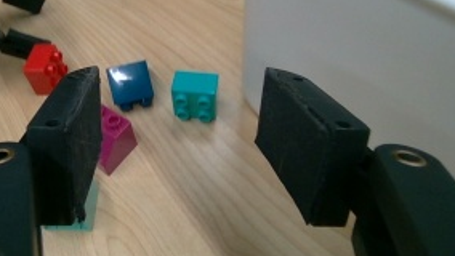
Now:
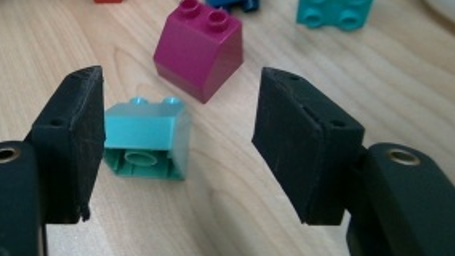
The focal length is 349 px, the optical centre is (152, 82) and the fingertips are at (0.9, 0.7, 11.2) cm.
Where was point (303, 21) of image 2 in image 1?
[178, 115]
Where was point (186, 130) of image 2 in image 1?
[96, 194]
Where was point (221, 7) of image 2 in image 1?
[125, 105]
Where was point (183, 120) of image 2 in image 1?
[94, 186]
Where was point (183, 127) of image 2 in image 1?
[94, 191]
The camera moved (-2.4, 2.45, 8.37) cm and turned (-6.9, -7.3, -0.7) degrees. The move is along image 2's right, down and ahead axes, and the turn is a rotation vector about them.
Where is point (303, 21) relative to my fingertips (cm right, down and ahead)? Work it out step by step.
In image 1: (178, 115)
Lens distortion: small
Without the rotation = (178, 115) rotated by (6.9, 7.3, 0.7) degrees = (223, 74)
Disparity in x = 223 - 303 = -80 px
Pixels from centre = 223 - 152 = 71 px
Depth = (focal length × move right - pixels from centre × move ahead) / disparity = (349 × (-2.4) - 71 × 8.37) / (-80) = (-837.6 - 594.27) / (-80) = -1431.87 / (-80) = 17.9 cm
Right of the camera = (x - centre x) × depth / focal length = (303 - 152) × 17.9 / 349 = 7.7 cm
Down from the camera = (y - centre y) × depth / focal length = (21 - 82) × 17.9 / 349 = -3.1 cm
Offset = (right, down, depth) - fingertips = (7.7, -3.1, 17.9) - (0.9, 0.7, 11.2) = (6.8, -3.8, 6.7) cm
Between the fingers? no
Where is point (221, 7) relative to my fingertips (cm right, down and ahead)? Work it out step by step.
In image 1: (125, 105)
Lens distortion: small
Without the rotation = (125, 105) rotated by (6.9, 7.3, 0.7) degrees = (170, 63)
Disparity in y = 63 - 7 = 56 px
Pixels from centre = 63 - 82 = -19 px
Depth = (focal length × move down - pixels from centre × move ahead) / disparity = (349 × 2.45 - (-19) × 8.37) / 56 = (855.05 - (-159.03)) / 56 = 1014.08 / 56 = 18.1 cm
Right of the camera = (x - centre x) × depth / focal length = (221 - 152) × 18.1 / 349 = 3.6 cm
Down from the camera = (y - centre y) × depth / focal length = (7 - 82) × 18.1 / 349 = -3.9 cm
Offset = (right, down, depth) - fingertips = (3.6, -3.9, 18.1) - (0.9, 0.7, 11.2) = (2.7, -4.6, 6.9) cm
Between the fingers? no
